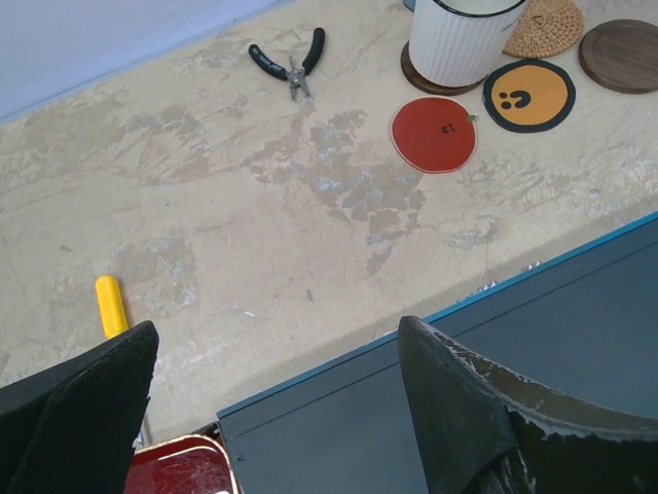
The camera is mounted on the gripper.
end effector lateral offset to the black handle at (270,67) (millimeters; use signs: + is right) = -26
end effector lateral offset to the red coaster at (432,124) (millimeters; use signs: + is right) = 132
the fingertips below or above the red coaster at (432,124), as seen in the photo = below
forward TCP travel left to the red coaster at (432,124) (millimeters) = 296
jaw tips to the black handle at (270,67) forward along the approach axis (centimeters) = 37.4
